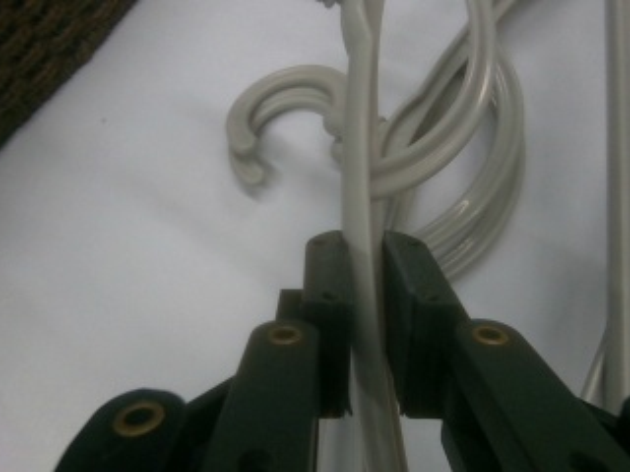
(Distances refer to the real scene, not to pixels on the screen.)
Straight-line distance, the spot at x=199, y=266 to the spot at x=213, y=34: 0.146 meters.
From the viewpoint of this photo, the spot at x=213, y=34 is 0.256 meters away.
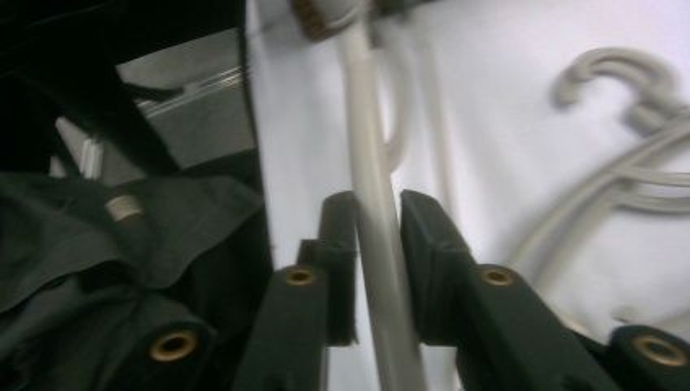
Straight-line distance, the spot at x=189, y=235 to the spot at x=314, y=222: 0.168 meters.
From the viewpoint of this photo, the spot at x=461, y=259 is 0.075 meters away.
